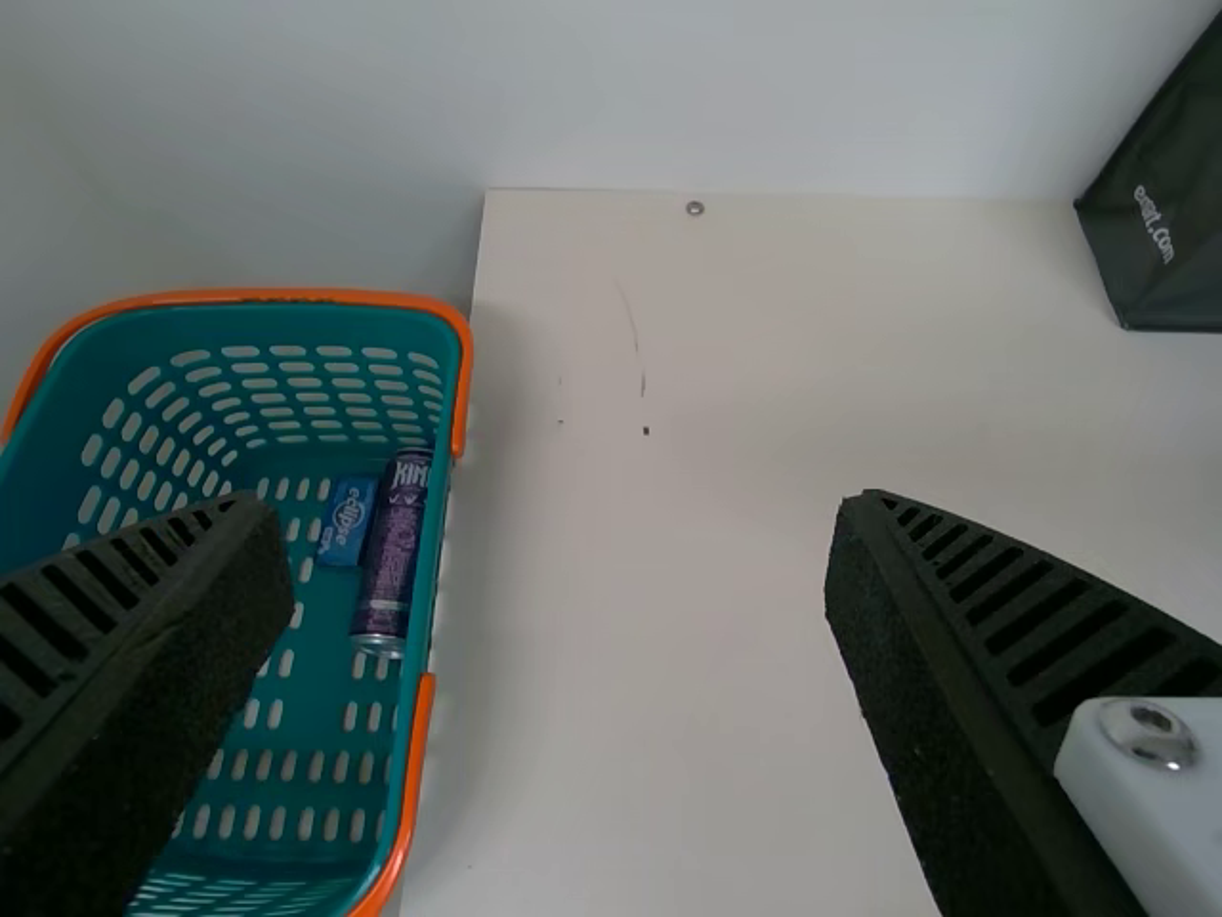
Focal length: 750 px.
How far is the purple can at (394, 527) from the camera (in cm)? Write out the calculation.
Actual size ≈ 15.3 cm
Edges: (375, 651), (406, 452)
Size in pixels = √((406 − 375)² + (651 − 452)²) = 201 px
Depth = focal length × actual size ÷ size in pixels = 750 × 15.3 ÷ 201 = 57.1 cm
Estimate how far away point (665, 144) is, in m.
0.563
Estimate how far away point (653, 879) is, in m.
0.382
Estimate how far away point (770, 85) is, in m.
0.517
